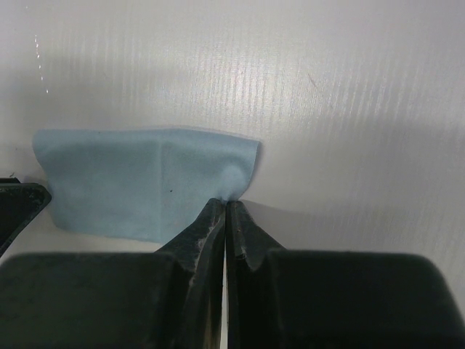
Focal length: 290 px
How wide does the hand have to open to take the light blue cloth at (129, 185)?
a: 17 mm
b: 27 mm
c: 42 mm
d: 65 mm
d
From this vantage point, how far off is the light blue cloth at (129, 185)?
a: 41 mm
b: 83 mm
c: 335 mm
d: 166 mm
d
